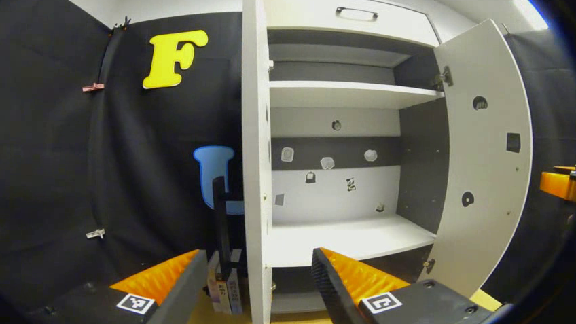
The spot at (199, 77) sits 27.4 inches from the camera.
The vector from the spot at (423, 169) to the spot at (164, 0) has a length of 51.1 inches.
In this image, the depth of the spot at (350, 202) is roughly 24.9 inches.
